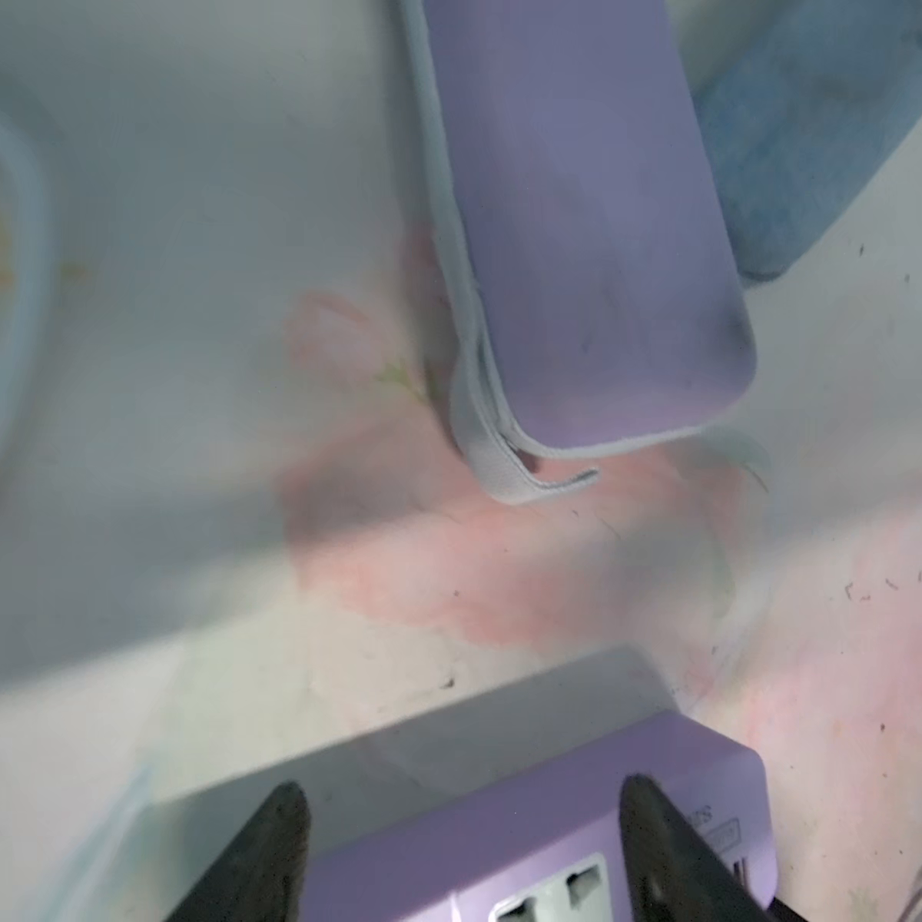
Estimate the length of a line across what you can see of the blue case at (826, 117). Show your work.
True span ~ 5.9 cm
Edge pixels: (749, 43), (879, 169)
Apparent span = sqrt((879 - 749)**2 + (169 - 43)**2) = 181 px
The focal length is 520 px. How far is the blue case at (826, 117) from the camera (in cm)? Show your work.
Distance from the camera = focal length * true span / apparent span = 520 * 5.9 / 181 = 17.0 cm
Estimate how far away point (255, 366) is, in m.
0.130
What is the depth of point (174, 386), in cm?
12.3
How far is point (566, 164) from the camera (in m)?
0.116
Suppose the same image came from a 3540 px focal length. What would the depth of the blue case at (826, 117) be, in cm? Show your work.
Distance from the camera = focal length * true span / apparent span = 3540 * 5.9 / 181 = 115.4 cm
